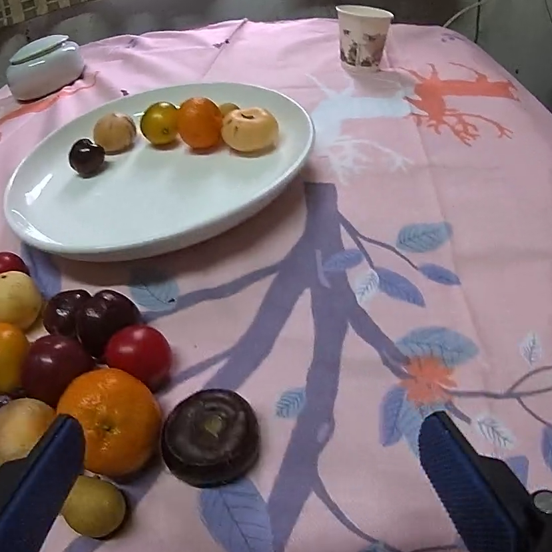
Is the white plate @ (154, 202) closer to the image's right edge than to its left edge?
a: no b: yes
a
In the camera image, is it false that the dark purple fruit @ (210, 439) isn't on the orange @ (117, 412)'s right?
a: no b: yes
b
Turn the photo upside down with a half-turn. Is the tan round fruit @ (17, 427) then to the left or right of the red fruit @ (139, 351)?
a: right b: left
a
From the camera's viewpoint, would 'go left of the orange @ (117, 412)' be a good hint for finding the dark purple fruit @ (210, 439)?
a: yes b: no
b
